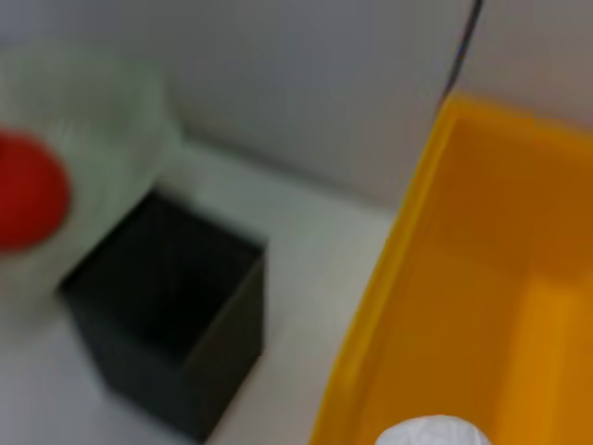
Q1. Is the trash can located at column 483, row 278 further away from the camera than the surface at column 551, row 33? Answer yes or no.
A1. yes

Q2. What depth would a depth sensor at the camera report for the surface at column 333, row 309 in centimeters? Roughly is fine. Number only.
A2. 37

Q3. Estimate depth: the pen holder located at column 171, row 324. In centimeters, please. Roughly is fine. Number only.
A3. 36

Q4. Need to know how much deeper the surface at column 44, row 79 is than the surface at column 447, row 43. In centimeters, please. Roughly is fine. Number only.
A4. 12

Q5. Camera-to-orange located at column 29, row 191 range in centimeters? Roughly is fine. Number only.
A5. 37

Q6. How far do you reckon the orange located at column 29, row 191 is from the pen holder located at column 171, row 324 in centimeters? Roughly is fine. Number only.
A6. 13

